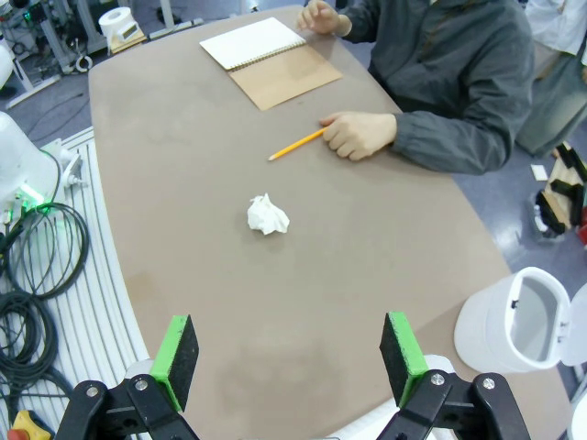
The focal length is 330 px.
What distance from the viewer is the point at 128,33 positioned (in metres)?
1.50

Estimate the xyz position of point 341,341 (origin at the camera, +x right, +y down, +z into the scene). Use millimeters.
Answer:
(68, 159, 452)

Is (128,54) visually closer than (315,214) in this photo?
No

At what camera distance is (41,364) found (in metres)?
0.49

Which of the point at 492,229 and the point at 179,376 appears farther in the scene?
the point at 492,229

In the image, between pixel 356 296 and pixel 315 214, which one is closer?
pixel 356 296

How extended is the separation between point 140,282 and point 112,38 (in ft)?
5.74

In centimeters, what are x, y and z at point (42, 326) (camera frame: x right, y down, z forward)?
(-52.6, 20.4, 53.5)

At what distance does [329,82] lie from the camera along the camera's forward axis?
65.3 centimetres

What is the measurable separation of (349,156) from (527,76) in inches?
15.75

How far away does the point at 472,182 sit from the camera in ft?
5.43

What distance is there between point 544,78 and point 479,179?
75.4 centimetres

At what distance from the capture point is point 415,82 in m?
0.65

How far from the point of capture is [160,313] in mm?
450

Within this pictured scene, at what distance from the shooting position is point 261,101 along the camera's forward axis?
2.024 feet

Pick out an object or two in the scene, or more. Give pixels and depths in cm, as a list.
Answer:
- wrists (386,130): 53.5 cm

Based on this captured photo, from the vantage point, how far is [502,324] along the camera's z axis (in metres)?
0.34

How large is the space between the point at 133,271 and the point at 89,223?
287mm
